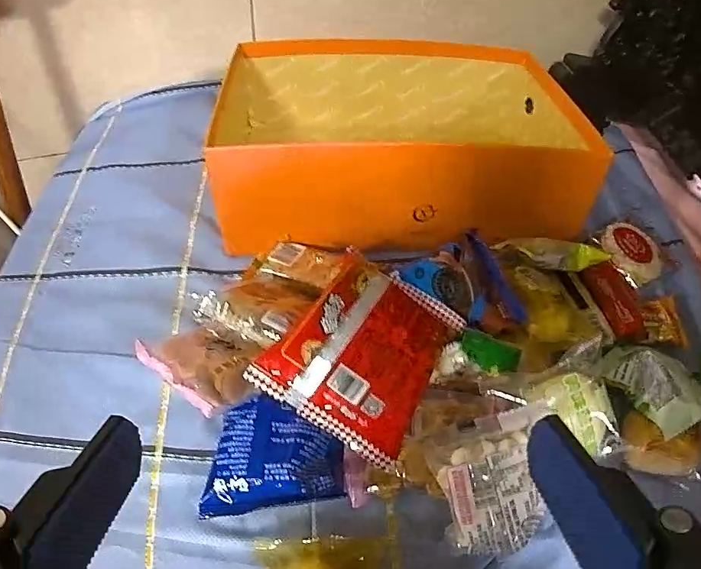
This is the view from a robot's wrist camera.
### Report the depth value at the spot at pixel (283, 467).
25.4 centimetres

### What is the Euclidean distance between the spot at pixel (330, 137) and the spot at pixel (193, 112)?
18.4 centimetres

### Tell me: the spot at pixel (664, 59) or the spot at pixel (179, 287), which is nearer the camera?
the spot at pixel (179, 287)

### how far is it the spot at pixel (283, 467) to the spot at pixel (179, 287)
19.4 centimetres

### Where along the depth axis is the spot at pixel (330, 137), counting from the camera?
53.1 centimetres

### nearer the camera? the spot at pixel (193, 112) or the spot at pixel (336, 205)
the spot at pixel (336, 205)

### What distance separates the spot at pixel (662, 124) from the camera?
49.6 centimetres

